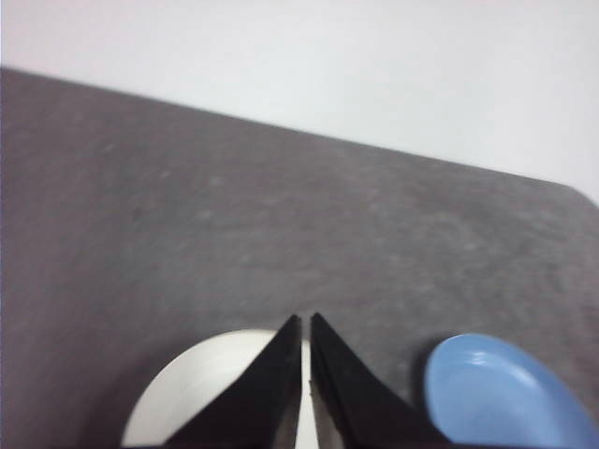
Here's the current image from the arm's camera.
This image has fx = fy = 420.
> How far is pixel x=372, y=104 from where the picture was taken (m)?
0.780 m.
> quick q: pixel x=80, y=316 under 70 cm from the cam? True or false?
True.
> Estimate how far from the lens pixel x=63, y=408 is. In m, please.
0.301 m.
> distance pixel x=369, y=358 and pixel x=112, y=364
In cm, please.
23.9 cm.
